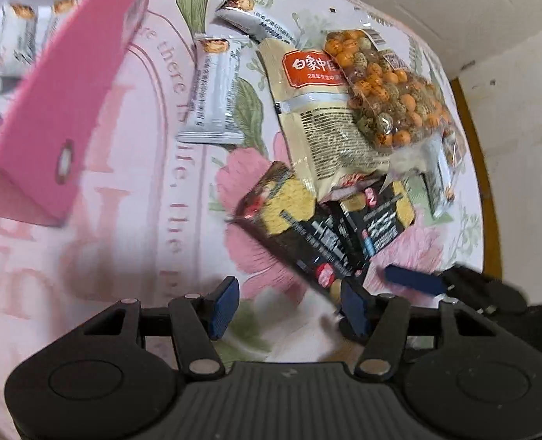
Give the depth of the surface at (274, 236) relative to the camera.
That's 191 millimeters.

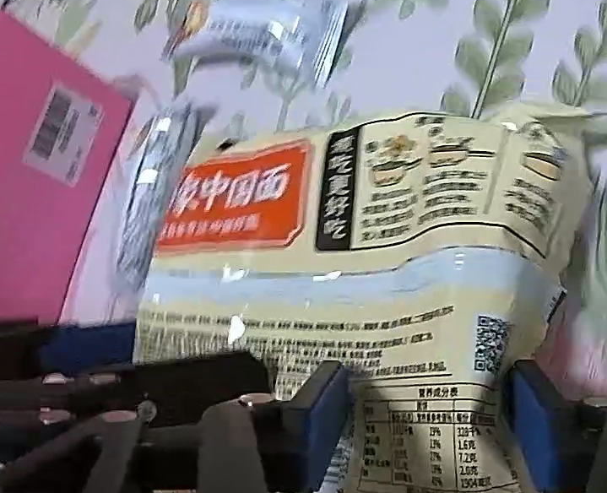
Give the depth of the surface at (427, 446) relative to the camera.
That's 131 millimeters.

